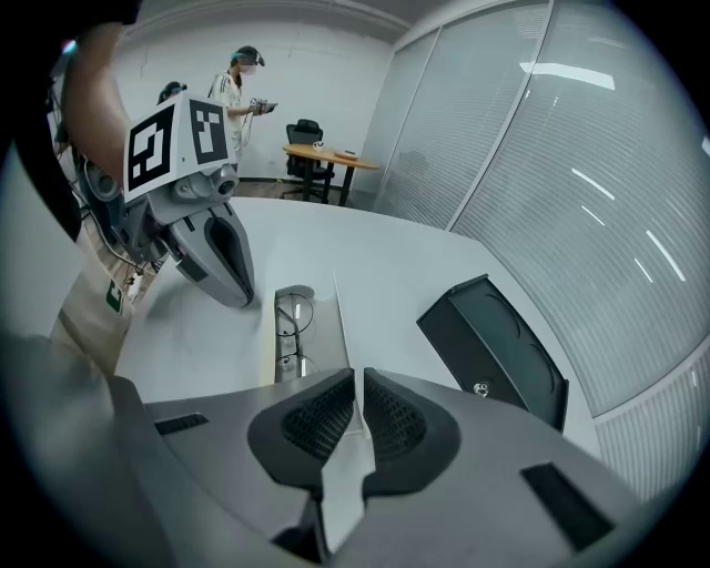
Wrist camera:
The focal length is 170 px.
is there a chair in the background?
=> Yes, a black one
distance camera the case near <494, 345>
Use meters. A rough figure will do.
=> ~0.16 metres
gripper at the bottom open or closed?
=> Nearly closed, just a narrow gap
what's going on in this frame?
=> A fisheye gripper view of a white table with eyeglasses in a pale open case, a dark case to the right, a second gripper with square markers on the left, and people in the background.
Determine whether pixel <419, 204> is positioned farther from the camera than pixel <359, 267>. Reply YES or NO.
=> YES
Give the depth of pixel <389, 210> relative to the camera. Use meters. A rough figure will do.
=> ~1.50 metres
